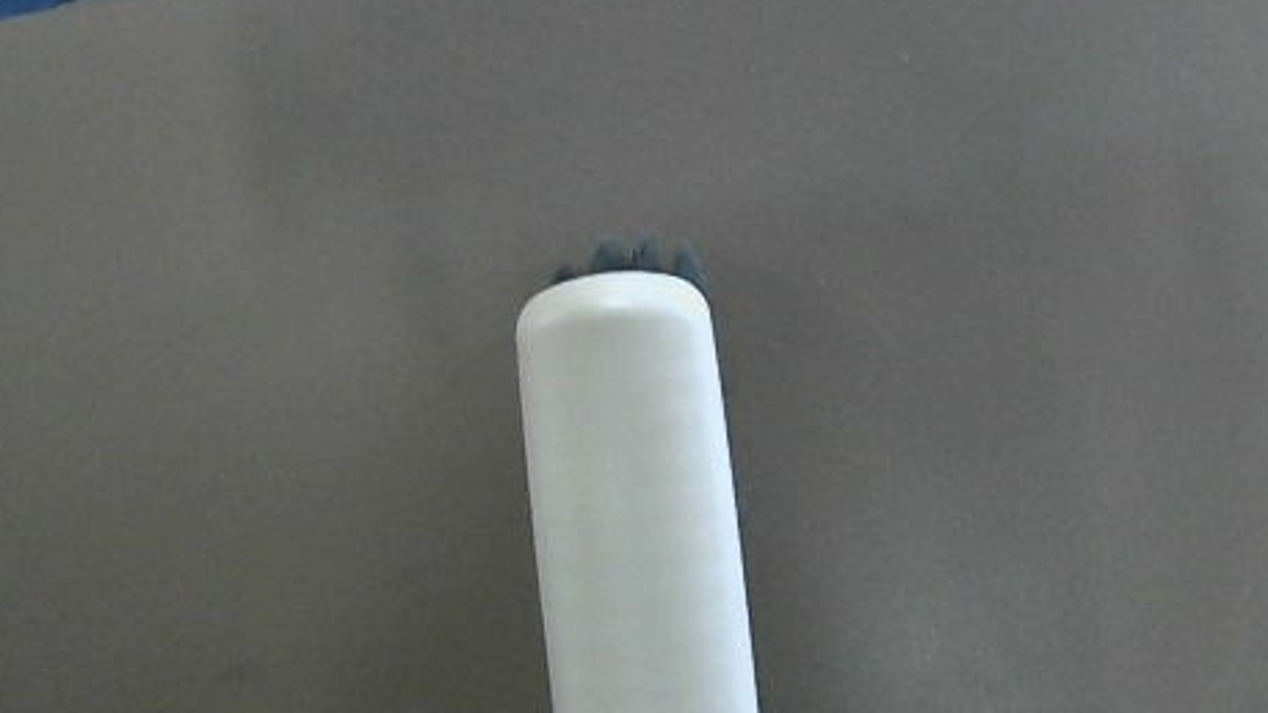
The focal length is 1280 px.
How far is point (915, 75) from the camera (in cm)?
30.3
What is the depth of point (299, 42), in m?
0.312
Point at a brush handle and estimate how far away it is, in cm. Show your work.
Pixel: (620, 382)
Edges: (540, 585), (737, 564)
Size in pixels = sqrt((737 - 540)^2 + (585 - 564)^2) = 198 px
Physical size: about 3.9 cm
Depth = focal length * physical size / size in pixels = 1280 * 3.9 / 198 = 25.2 cm
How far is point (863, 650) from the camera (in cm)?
30.2
